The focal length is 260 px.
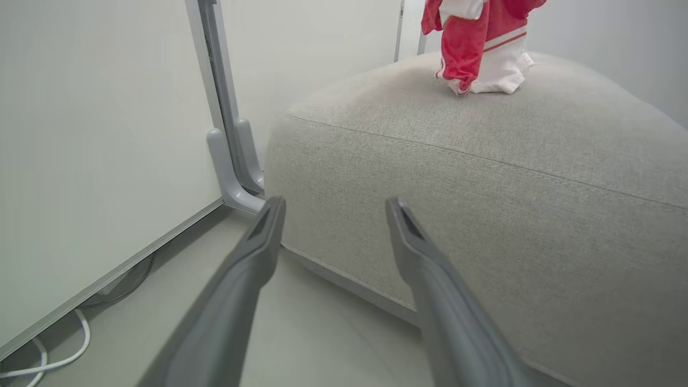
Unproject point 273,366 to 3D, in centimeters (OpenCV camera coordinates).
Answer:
(-11.0, 28.1, 39.9)

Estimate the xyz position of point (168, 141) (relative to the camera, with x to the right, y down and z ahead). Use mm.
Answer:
(-323, -82, 476)

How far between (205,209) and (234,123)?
206 mm

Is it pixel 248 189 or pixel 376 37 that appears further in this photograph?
pixel 376 37

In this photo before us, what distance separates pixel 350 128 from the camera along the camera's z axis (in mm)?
317

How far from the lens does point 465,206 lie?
25.5 cm

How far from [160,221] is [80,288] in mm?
157

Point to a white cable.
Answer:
(53, 365)

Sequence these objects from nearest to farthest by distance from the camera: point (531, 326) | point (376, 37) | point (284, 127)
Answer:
point (531, 326) < point (284, 127) < point (376, 37)

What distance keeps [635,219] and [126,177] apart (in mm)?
642

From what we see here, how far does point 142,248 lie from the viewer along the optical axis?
0.482m

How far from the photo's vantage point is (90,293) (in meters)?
0.417

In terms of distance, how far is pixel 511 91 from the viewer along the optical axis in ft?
1.071

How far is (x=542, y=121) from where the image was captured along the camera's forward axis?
0.883 ft

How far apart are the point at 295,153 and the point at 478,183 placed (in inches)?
8.72

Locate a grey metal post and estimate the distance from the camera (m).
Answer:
(230, 133), 0.609 m

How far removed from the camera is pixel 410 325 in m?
0.457

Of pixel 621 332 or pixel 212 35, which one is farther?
pixel 212 35

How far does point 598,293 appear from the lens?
21.9cm
